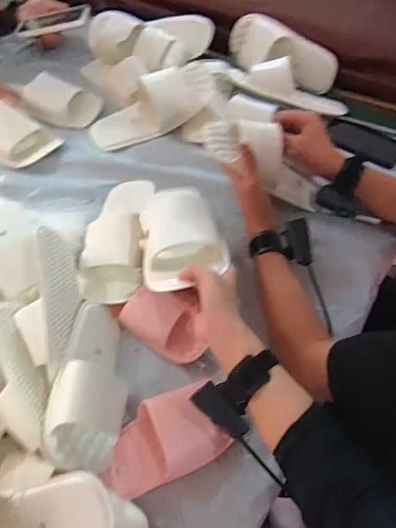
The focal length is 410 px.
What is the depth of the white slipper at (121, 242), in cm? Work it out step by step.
Opposite edges: (125, 182), (106, 305)
Actual size parallel to the image plane ~ 19.7 cm
Size in the image = sqrt((125 - 106)**2 + (305 - 182)**2) = 124 px
Depth = focal length * actual size / size in the image = 410 * 19.7 / 124 = 65.1 cm
